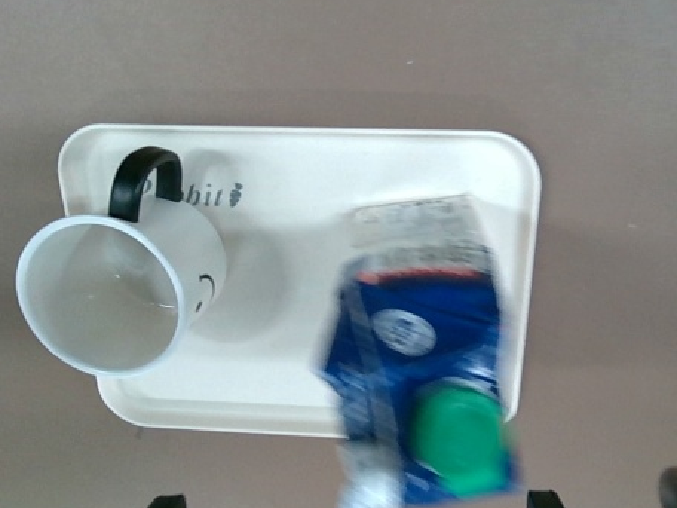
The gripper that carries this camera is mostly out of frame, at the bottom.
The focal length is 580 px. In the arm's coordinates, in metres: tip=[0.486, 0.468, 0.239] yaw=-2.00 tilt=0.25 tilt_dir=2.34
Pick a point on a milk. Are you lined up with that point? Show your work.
Milk: pixel (417, 373)
Going straight down, the gripper lands at: (381, 382)
Offset right in the picture ~ 0.014 m
Offset up in the picture ~ 0.003 m
Picture right, in the arm's axes = (cos(yaw), sin(yaw)) = (cos(-2.00), sin(-2.00)) = (-0.416, -0.909)
Picture up, in the arm's axes = (-sin(yaw), cos(yaw)) = (0.909, -0.416)
Move = offset right * picture right + offset up * picture up = 0.014 * (-0.416, -0.909) + 0.003 * (0.909, -0.416) = (-0.003, -0.014) m
Target = tip + move = (0.486, 0.468) + (-0.003, -0.014) = (0.483, 0.454) m
Length of the move = sqrt((-0.003)**2 + (-0.014)**2) = 0.014 m
Lined up (within 0.02 m)? 0.014 < 0.02, so yes
